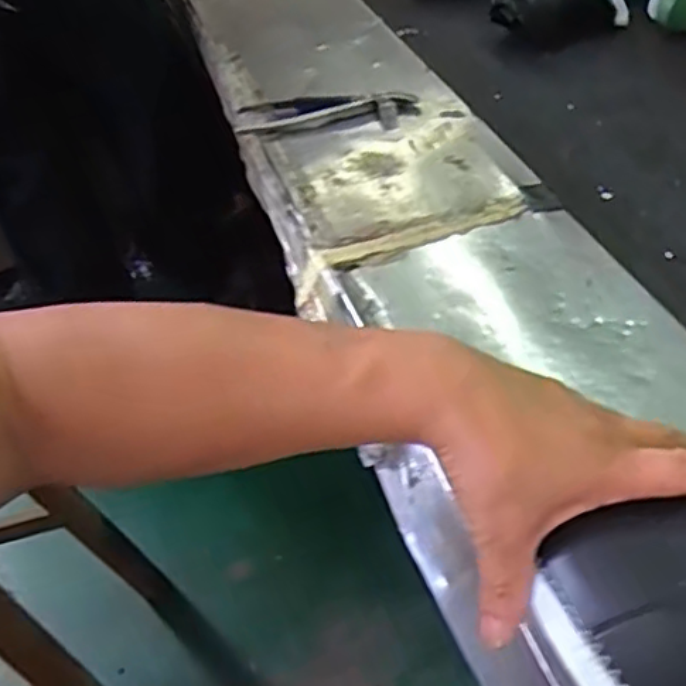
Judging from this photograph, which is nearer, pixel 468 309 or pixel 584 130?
pixel 468 309

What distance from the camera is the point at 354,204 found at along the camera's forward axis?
0.79 metres

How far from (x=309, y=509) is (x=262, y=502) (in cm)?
7.4

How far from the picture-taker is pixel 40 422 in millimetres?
359

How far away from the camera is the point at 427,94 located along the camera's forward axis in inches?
37.22

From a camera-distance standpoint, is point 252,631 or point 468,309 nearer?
point 468,309

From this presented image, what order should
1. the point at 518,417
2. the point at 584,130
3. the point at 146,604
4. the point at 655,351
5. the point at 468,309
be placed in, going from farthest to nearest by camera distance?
the point at 146,604 > the point at 584,130 > the point at 468,309 > the point at 655,351 > the point at 518,417

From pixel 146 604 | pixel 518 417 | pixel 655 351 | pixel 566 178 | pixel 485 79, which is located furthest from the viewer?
pixel 146 604

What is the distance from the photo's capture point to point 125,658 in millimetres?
1168

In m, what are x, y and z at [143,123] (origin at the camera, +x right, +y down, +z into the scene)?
(-0.322, -0.357, 1.354)

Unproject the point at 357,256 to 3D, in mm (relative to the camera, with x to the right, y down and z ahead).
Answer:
(13, -75, 712)

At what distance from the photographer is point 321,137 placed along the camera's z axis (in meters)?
0.88

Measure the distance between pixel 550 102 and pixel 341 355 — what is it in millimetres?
712

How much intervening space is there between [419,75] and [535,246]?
1.225 ft

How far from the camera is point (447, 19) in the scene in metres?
1.21

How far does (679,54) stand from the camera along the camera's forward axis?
3.468 ft

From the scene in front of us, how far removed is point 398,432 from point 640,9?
3.262 ft

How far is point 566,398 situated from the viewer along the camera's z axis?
0.40 m

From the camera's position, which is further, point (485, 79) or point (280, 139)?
point (485, 79)

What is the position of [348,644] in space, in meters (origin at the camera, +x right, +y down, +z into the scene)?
(0.010, 0.449, 1.232)

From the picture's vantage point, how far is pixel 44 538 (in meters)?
1.12

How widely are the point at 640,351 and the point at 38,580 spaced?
881 mm

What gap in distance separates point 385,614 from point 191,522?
33.3 centimetres
